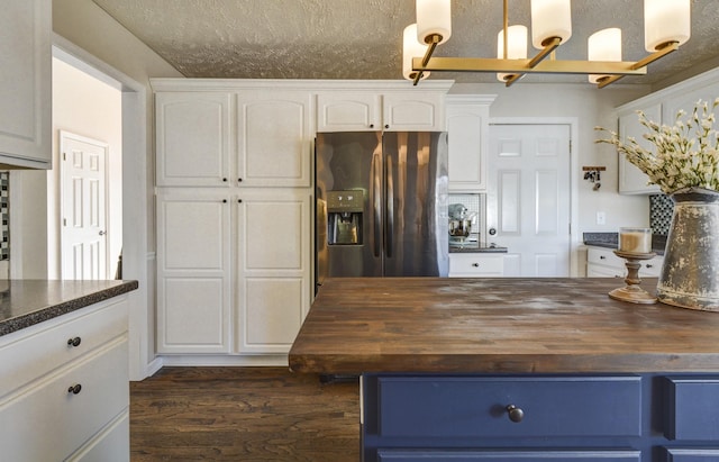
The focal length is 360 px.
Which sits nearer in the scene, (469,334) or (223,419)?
(469,334)

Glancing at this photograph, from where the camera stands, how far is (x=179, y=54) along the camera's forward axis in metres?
2.77

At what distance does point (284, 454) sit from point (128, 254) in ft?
5.85

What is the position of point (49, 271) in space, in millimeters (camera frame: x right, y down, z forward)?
(-3009, 393, 3531)

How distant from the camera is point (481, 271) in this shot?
9.21 ft

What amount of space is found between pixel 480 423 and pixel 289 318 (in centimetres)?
219

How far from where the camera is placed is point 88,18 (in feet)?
6.84

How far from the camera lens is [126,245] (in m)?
2.61

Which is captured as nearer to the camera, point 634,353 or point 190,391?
point 634,353

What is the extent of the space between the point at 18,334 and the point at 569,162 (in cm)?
395

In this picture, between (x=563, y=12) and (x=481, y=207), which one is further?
(x=481, y=207)

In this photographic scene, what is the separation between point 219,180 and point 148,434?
167 cm

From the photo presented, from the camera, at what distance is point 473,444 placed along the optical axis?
0.74 metres

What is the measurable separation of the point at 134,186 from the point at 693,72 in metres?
4.52

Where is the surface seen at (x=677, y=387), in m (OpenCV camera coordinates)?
(0.63, 0.31, 0.72)

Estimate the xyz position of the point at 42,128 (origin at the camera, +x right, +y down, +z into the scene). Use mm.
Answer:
(-1238, -399, 1417)

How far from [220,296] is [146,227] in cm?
72

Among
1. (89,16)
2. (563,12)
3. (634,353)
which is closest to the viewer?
(634,353)

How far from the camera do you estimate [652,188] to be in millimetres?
3059

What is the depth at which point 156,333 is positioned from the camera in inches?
108

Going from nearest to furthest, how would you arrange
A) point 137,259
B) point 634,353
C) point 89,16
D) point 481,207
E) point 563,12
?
point 634,353, point 563,12, point 89,16, point 137,259, point 481,207

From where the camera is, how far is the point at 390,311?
1050 mm

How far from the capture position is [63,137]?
3.78 meters
